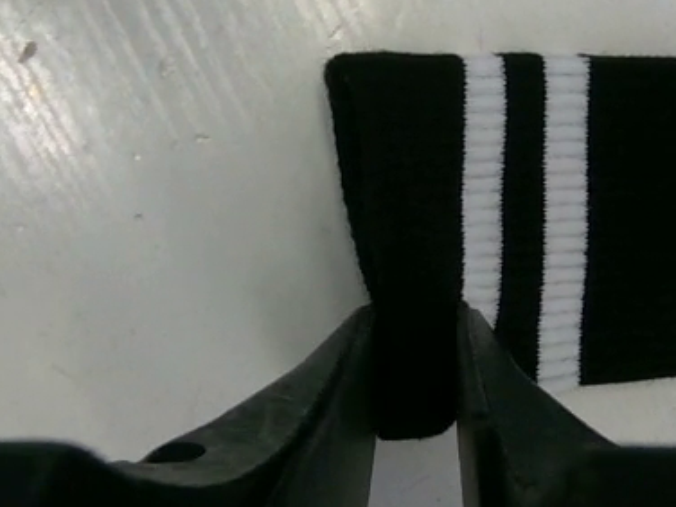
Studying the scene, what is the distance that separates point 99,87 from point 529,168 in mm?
86

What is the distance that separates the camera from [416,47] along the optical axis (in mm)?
142

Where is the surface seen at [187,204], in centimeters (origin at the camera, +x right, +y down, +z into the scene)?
(-2.9, -1.0, 14.5)

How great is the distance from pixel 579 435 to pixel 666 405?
98 mm

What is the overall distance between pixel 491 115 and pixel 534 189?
18 mm

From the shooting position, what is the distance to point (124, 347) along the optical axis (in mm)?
150

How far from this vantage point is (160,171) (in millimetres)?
144

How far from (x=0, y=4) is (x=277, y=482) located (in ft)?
0.360

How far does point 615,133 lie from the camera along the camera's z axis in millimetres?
144

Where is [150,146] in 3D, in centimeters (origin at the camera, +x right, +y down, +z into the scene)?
(-3.6, -2.1, 14.3)

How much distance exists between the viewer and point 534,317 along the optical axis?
151 mm

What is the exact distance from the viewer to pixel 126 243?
146mm

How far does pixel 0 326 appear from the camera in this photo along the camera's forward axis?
0.147 m

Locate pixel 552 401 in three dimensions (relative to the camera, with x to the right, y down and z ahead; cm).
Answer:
(2.8, 2.0, 9.0)

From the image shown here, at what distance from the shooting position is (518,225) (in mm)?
146

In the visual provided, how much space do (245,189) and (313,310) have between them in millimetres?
29

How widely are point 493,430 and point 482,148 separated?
75 mm

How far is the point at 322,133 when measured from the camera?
144mm
